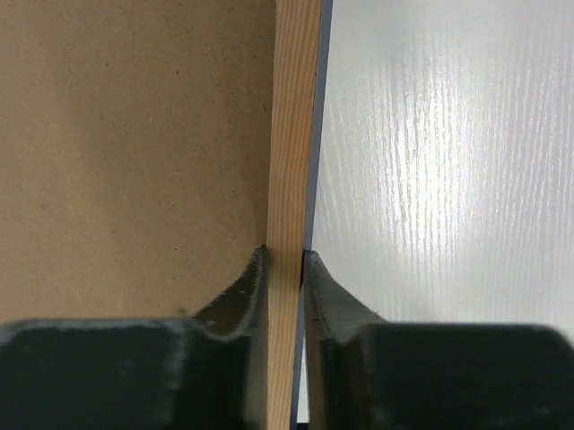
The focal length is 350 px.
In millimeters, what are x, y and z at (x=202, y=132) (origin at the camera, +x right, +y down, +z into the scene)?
(-43, -40, 182)

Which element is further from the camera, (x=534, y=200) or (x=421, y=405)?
(x=534, y=200)

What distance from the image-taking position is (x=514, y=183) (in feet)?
0.708

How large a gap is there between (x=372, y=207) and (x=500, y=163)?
0.083m

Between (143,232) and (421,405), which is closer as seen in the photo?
(421,405)

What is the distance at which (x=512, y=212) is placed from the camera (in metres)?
0.223

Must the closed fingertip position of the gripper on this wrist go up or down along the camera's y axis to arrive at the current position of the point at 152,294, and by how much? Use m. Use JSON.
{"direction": "down", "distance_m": 0.035}

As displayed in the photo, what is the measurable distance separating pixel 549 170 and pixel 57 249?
0.305 m

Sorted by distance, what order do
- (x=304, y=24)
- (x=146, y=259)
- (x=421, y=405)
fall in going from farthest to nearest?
(x=146, y=259), (x=304, y=24), (x=421, y=405)

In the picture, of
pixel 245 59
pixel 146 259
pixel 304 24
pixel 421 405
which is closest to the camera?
pixel 421 405

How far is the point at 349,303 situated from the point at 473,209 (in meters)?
0.177

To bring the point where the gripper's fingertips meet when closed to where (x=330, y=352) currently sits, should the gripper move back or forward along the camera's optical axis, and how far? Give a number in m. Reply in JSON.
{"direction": "back", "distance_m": 0.102}

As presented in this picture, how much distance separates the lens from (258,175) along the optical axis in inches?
7.30

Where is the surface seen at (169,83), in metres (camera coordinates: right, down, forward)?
(-0.058, -0.062, 0.176)

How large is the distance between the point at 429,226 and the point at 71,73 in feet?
0.746

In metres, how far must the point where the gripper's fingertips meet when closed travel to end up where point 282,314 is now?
0.028

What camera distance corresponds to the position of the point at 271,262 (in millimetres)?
140

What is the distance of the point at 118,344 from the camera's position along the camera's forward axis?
1.25 inches

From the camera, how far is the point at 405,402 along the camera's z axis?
2.9cm

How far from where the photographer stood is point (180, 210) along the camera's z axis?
196mm

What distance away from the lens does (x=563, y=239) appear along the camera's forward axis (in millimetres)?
226

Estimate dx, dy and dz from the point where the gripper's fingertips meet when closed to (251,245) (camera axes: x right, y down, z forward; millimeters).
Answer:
(-18, 4, 44)

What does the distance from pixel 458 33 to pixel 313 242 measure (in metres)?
0.153

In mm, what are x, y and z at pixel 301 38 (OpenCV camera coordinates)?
(6, -57, 118)

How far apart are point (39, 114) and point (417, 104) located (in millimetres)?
210

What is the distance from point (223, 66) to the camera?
0.171 metres

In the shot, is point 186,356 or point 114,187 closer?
point 186,356
